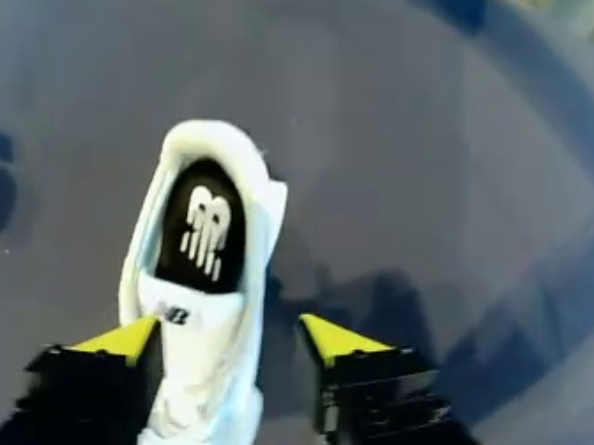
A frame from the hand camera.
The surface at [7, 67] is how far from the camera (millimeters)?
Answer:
281 millimeters
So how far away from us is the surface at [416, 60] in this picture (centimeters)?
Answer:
32.2 centimeters
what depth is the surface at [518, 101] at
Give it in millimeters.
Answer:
330 millimeters
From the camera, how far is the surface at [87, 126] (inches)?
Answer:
11.2 inches
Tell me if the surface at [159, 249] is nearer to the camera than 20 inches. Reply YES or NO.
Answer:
YES
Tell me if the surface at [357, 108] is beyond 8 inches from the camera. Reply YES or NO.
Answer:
YES
